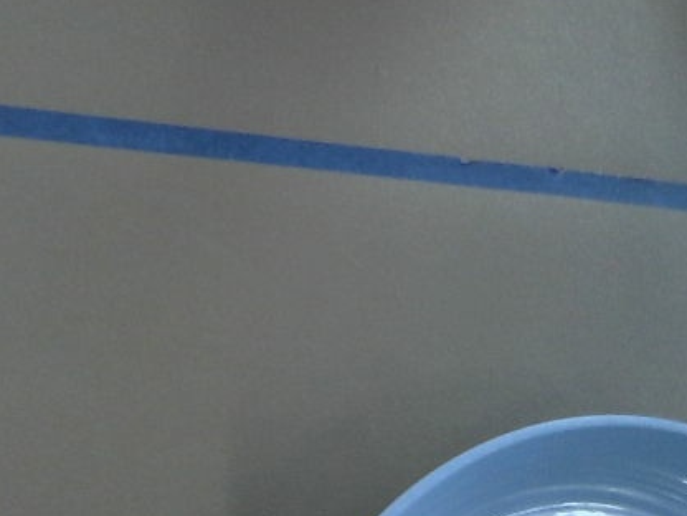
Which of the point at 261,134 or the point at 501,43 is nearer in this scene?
the point at 261,134

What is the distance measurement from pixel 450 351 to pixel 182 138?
10.3cm

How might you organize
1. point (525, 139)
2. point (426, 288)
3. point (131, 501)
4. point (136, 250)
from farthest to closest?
point (525, 139) > point (426, 288) > point (136, 250) > point (131, 501)

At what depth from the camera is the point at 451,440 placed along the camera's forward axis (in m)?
0.22

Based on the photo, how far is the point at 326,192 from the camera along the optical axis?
0.781 ft

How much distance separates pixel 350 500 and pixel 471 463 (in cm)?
3.8

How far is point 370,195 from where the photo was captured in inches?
9.52

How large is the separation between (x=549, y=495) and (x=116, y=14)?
19.1 cm

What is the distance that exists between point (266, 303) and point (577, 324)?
0.10 metres

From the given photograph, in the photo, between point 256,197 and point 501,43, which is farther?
point 501,43

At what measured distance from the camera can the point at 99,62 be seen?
0.23 m

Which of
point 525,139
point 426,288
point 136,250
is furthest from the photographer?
point 525,139

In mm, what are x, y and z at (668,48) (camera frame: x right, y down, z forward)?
(115, -74, 290)

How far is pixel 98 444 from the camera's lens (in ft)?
0.65

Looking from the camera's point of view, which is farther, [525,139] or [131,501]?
[525,139]

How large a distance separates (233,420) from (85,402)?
0.04 m

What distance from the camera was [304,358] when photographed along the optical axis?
0.22 metres

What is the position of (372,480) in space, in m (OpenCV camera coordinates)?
(0.008, 0.063, 0.215)

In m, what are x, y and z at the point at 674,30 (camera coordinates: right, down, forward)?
(0.119, -0.082, 0.293)

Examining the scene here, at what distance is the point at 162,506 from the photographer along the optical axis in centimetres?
19.8

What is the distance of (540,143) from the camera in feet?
0.86

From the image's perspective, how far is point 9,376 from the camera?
0.20m
